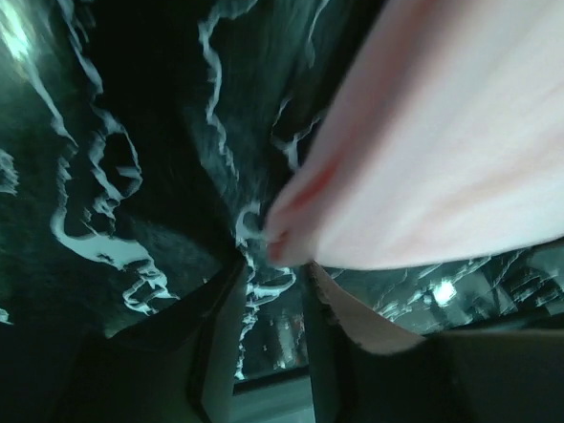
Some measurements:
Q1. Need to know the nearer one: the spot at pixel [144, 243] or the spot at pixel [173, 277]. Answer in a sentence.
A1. Weighing the spot at pixel [144, 243] against the spot at pixel [173, 277] for camera distance, the nearer is the spot at pixel [144, 243].

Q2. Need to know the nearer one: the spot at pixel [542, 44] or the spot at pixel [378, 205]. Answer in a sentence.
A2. Weighing the spot at pixel [542, 44] against the spot at pixel [378, 205] for camera distance, the nearer is the spot at pixel [542, 44].

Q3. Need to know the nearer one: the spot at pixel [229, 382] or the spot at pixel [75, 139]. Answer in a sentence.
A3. Weighing the spot at pixel [229, 382] against the spot at pixel [75, 139] for camera distance, the nearer is the spot at pixel [75, 139].

